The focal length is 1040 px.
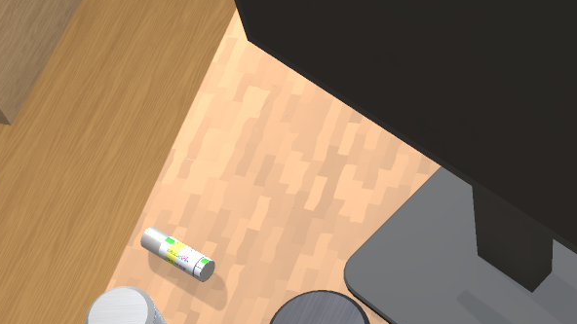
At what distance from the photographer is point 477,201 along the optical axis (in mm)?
787

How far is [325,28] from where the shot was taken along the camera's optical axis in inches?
29.47

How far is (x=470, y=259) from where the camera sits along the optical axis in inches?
33.71

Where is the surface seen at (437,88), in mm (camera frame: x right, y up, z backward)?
(97, 48, -686)

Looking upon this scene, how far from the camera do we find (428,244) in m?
0.872

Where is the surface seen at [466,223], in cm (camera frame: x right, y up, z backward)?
(14.9, -5.2, -87.6)

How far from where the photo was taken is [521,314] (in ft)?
2.689

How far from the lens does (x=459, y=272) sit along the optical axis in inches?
33.50

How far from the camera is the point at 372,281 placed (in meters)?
0.861

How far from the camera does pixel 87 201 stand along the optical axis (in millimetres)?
2058

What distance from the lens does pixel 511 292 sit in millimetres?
832

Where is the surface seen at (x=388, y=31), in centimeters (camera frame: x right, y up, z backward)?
(6.5, 8.5, -68.2)
